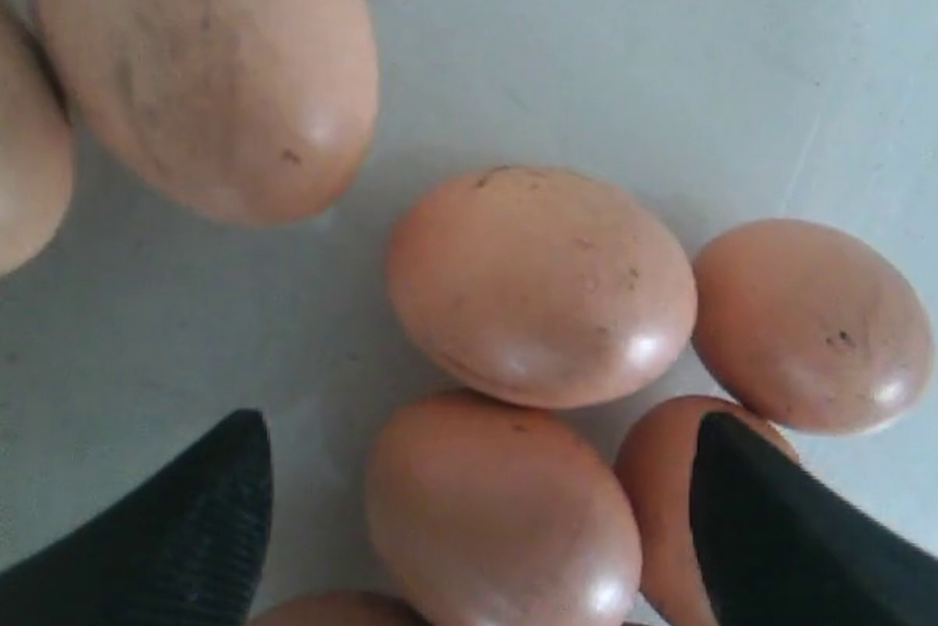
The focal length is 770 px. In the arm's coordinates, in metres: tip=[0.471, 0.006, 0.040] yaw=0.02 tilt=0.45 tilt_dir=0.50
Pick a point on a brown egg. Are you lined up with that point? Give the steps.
Brown egg: pixel (504, 533)
Where the gripper would land: (480, 453)
Error right in the picture ~ 0.002 m
Error up in the picture ~ -0.011 m
Picture right, in the arm's axes = (cos(yaw), sin(yaw)) = (cos(0.02), sin(0.02)) = (1.000, 0.020)
Picture up, in the arm's axes = (-sin(yaw), cos(yaw)) = (-0.020, 1.000)
Move = error right * picture right + error up * picture up = 0.002 * (1.000, 0.020) + (-0.011) * (-0.020, 1.000) = (0.002, -0.011) m
New position = tip + move = (0.471, 0.006) + (0.002, -0.011) = (0.473, -0.005) m
Length of the move = sqrt(0.002**2 + (-0.011)**2) = 0.011 m
Lined up (within 0.02 m)? 0.011 < 0.02, so yes
